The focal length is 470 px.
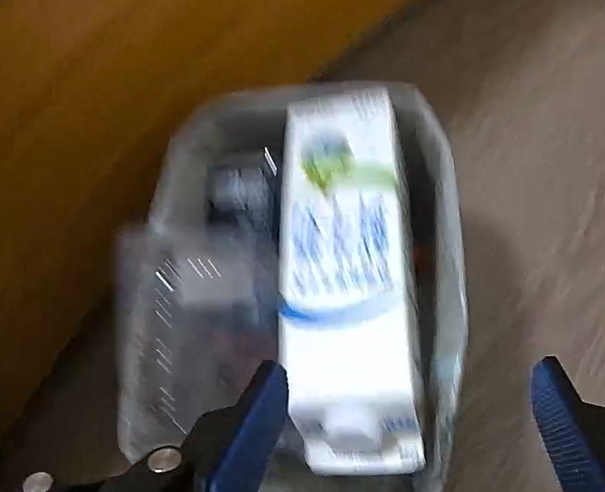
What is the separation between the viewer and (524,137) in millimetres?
480

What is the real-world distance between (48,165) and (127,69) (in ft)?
0.35

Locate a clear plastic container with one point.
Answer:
[172, 321]

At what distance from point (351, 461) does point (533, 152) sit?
391mm

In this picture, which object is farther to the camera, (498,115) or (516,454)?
(498,115)

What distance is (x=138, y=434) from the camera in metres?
0.29

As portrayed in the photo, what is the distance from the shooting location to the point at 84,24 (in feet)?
1.00

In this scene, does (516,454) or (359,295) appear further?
(516,454)

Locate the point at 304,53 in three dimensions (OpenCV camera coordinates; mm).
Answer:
(-5, -223, 517)

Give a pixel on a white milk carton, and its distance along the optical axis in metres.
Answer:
(347, 275), 0.279 metres

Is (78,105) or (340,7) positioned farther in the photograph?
(340,7)

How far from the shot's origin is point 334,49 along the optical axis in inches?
21.63

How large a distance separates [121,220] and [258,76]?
0.705 ft

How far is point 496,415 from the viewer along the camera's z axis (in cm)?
39.4

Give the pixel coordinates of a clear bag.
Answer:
(445, 215)

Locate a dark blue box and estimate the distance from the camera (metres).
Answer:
(241,192), 0.405 metres

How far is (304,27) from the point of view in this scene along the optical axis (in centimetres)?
48.3

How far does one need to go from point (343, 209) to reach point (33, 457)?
0.55 metres

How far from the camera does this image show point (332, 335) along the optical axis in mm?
270

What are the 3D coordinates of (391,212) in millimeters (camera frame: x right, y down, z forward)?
(54, -21, 285)

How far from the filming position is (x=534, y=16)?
53.8 centimetres
